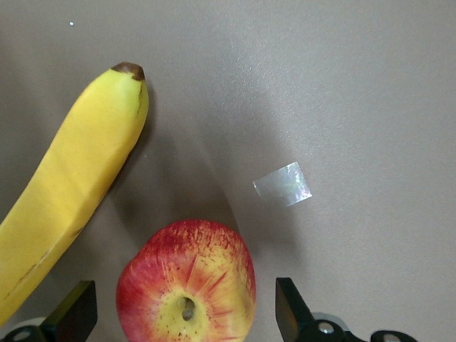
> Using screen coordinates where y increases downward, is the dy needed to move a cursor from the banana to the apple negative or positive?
positive
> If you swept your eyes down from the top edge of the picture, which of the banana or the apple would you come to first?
the banana
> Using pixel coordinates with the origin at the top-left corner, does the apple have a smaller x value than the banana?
no
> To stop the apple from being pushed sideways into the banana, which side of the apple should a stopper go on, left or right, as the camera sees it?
left
